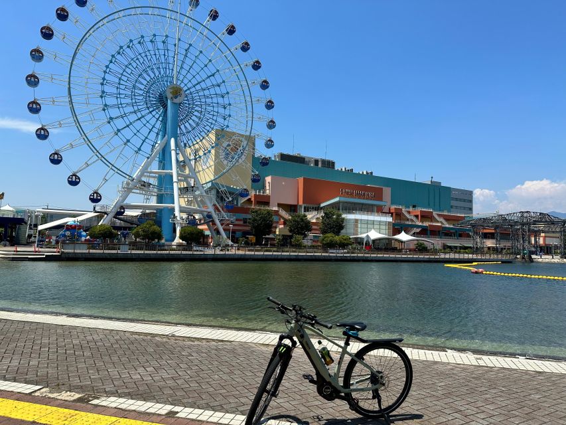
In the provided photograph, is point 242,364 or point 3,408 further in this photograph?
point 242,364

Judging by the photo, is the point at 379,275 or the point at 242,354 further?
the point at 379,275

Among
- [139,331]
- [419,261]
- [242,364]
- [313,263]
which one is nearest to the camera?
[242,364]

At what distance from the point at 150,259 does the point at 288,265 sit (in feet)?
50.3

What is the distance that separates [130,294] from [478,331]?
1487 centimetres

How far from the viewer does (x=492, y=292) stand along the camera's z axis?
25719mm

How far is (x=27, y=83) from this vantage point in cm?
4419

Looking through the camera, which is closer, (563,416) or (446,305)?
(563,416)

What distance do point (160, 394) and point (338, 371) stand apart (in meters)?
2.49

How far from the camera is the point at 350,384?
16.7ft

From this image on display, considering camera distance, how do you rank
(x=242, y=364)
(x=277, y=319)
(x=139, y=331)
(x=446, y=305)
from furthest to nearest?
1. (x=446, y=305)
2. (x=277, y=319)
3. (x=139, y=331)
4. (x=242, y=364)

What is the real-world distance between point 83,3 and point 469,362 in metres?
53.8

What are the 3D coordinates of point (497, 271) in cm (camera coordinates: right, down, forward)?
(2423, 671, 4672)

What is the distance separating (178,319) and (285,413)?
9131mm

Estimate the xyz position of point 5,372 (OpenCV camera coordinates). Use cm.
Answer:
(-434, 250, 646)

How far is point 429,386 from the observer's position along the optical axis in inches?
248

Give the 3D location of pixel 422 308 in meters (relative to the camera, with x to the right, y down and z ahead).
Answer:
(6.13, 4.22, 18.17)

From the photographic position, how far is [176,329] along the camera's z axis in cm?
988

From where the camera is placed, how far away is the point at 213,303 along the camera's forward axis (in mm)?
17500

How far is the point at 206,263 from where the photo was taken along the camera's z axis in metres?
44.8

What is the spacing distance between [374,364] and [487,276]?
39.1 meters

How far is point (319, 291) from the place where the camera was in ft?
75.5

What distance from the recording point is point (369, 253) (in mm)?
67750
